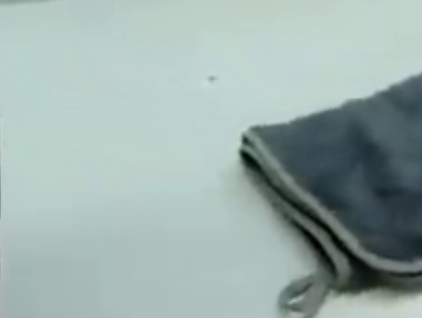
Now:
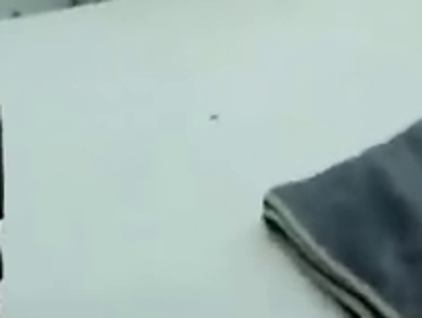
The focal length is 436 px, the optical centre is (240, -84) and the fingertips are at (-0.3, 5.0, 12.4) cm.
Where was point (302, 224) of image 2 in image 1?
[275, 158]
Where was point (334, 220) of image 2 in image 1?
[308, 157]
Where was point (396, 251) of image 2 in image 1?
[365, 186]
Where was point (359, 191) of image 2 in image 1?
[336, 135]
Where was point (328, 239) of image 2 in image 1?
[299, 172]
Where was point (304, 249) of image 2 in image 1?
[274, 180]
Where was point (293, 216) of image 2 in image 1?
[268, 151]
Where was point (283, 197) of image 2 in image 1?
[261, 135]
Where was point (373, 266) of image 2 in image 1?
[340, 197]
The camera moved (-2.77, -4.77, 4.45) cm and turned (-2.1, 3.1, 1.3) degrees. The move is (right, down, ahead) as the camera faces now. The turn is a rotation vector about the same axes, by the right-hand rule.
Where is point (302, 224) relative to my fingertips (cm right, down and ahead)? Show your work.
Match in image 1: (275, 158)
Lens distortion: too large to triangulate
Estimated depth ≈ 24.3 cm
Right of the camera ≈ 4.2 cm
Down from the camera ≈ 21.2 cm
Offset = (right, down, depth) - fingertips = (4.2, 21.2, 24.3) - (-0.3, 5.0, 12.4) = (4.5, 16.2, 11.9) cm
Between the fingers? no
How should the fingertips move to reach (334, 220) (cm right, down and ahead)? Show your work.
Match in image 1: (308, 157)
Lens distortion: too large to triangulate
Estimated depth ≈ 24.3 cm
Right of the camera ≈ 6.6 cm
Down from the camera ≈ 21.1 cm
Offset = (right, down, depth) - fingertips = (6.6, 21.1, 24.3) - (-0.3, 5.0, 12.4) = (6.9, 16.1, 11.9) cm
Between the fingers? no
